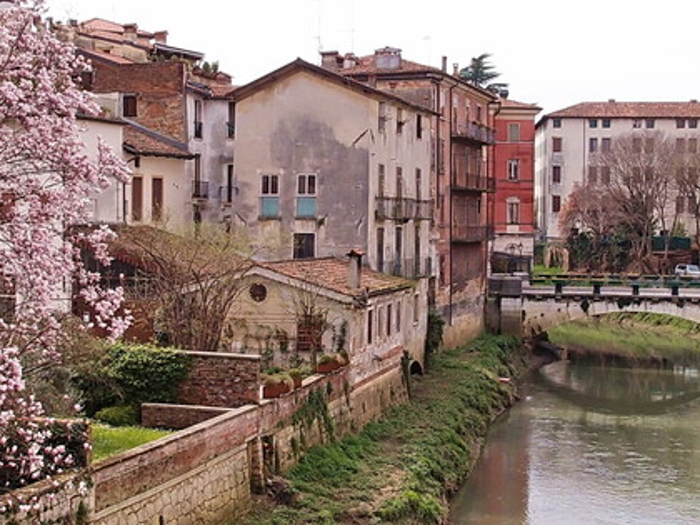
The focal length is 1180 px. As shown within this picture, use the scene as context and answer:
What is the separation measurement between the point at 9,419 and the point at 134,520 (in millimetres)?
3722

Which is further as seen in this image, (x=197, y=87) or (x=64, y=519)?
(x=197, y=87)

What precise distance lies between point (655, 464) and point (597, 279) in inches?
874

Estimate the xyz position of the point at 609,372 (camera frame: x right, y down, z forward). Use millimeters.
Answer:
(10750, 4563, 48617)

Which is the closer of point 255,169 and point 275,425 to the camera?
point 275,425

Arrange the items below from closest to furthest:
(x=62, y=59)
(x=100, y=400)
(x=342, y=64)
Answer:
1. (x=62, y=59)
2. (x=100, y=400)
3. (x=342, y=64)

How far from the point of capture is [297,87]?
119 ft

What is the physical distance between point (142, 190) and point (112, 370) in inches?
565

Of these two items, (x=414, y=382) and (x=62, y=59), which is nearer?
(x=62, y=59)

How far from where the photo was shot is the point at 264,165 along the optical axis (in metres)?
36.9

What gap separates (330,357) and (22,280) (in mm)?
13988

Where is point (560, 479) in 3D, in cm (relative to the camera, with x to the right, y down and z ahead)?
(525, 539, 2919)

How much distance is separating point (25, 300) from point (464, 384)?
24.4 metres

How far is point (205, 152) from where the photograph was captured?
3914 cm

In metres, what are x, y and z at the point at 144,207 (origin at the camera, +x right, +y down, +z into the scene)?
(-6.08, -1.63, 35.04)

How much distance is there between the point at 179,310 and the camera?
2569 centimetres

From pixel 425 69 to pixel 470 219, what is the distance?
27.8ft

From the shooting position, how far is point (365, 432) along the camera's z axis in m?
27.1

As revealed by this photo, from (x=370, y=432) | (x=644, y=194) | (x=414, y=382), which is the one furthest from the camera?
(x=644, y=194)

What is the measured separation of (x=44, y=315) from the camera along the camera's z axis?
1349 centimetres

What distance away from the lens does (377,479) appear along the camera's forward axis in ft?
77.7

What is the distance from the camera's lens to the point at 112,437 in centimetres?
1967

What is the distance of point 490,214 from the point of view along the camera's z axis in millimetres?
55487
